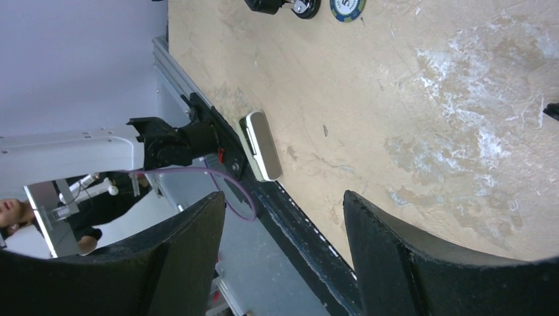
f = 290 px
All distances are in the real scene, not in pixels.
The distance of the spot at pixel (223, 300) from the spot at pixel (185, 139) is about 62.5 centimeters.
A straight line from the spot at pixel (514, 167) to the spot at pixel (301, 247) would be 31.5 centimeters long.
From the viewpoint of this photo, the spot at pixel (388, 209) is 30.7 centimeters away.
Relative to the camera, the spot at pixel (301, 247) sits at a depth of 45.6 centimeters.
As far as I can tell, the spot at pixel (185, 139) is 49.4 centimeters from the camera.
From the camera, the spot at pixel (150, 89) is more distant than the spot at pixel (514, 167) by 51.9 centimeters.
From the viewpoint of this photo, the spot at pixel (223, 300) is 89.7 centimeters away.
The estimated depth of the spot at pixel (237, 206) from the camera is 58.1 centimeters.
